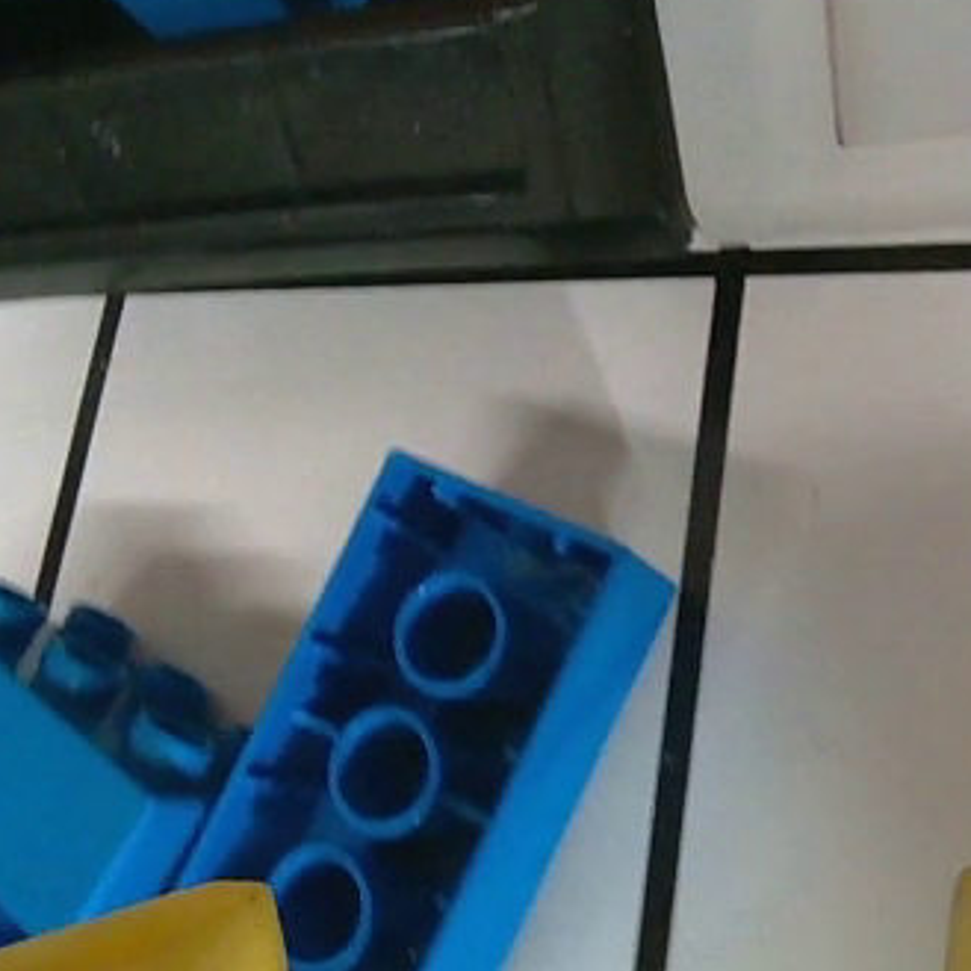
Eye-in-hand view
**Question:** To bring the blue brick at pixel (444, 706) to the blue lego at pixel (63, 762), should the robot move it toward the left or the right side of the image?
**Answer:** left

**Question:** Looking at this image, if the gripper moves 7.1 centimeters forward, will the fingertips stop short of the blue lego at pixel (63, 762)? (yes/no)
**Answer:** no

